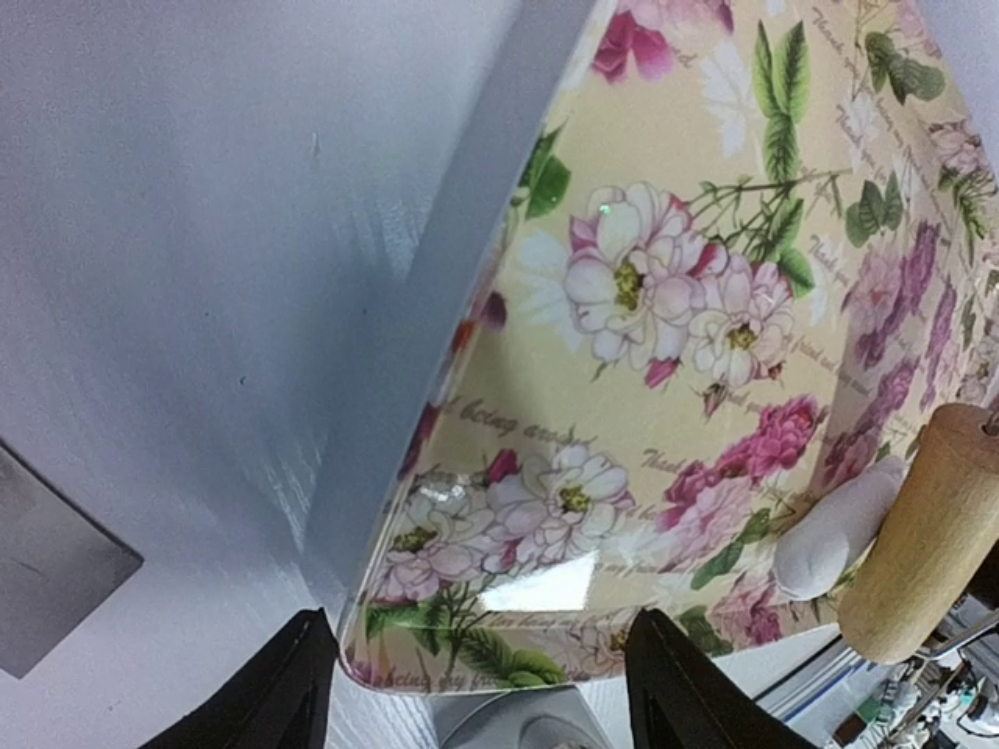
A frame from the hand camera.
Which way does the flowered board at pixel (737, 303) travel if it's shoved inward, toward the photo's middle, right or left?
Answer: left
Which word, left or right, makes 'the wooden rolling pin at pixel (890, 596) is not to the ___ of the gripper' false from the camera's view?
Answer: right
